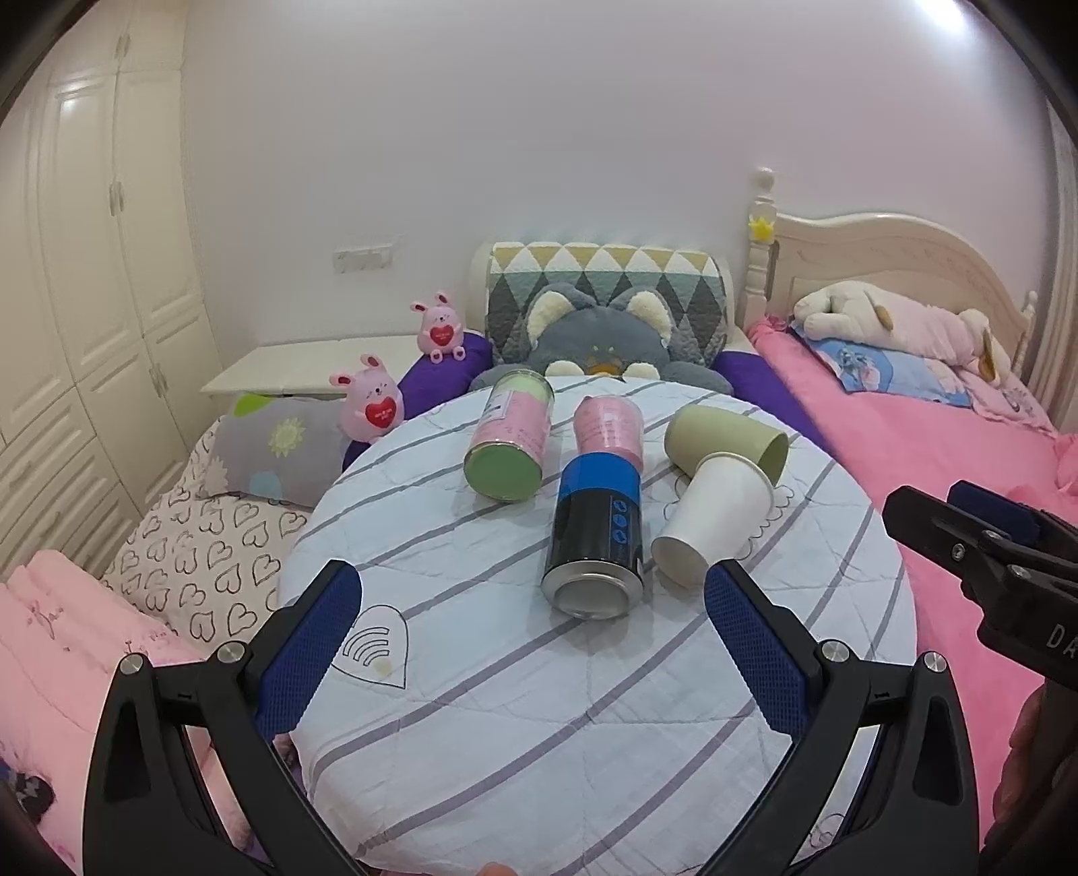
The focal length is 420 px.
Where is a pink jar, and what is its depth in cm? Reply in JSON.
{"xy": [608, 424], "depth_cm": 35.6}
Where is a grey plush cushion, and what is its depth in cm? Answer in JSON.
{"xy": [275, 448], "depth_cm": 96.8}
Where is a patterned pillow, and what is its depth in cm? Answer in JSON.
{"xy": [686, 278], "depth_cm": 101.7}
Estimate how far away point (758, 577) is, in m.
0.270
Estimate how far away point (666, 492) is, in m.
0.358
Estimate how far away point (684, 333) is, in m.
1.027
